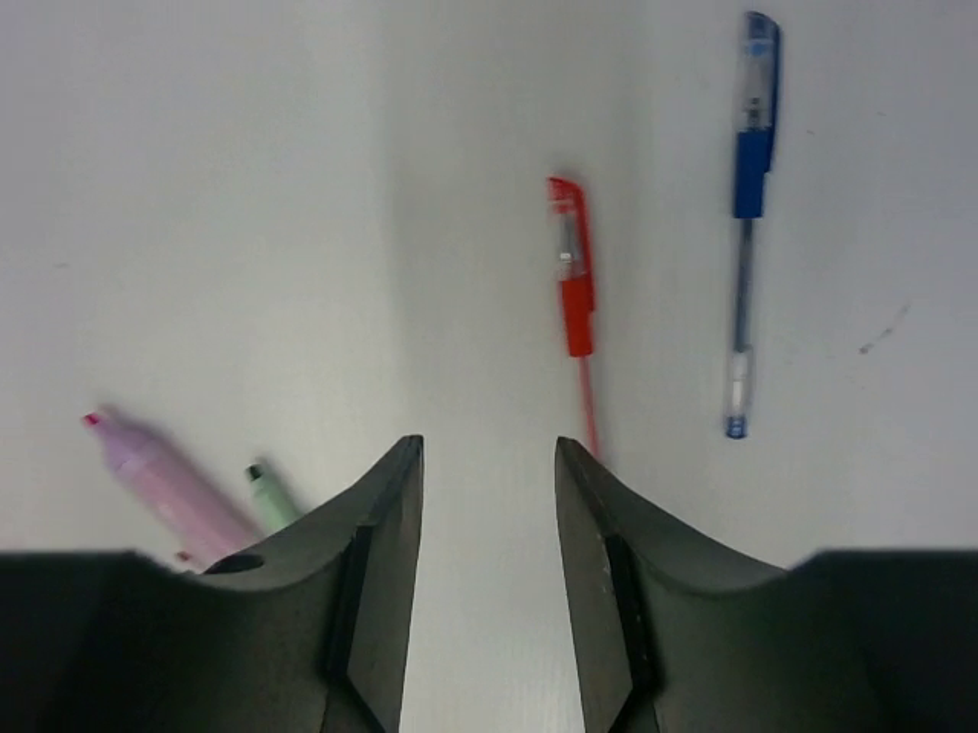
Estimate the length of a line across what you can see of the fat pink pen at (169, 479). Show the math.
Actual size ≈ 2.4 cm
Edges: (146, 504), (186, 462)
Size in pixels = √((186 − 146)² + (504 − 462)²) = 58 px
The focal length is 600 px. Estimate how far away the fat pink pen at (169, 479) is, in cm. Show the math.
Depth = focal length × actual size / size in pixels = 600 × 2.4 / 58 = 24.8 cm
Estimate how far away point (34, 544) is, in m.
0.28
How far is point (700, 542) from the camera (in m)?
0.08
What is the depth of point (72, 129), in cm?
22.3
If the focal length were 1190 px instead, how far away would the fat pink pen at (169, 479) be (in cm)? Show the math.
Depth = focal length × actual size / size in pixels = 1190 × 2.4 / 58 = 49.2 cm
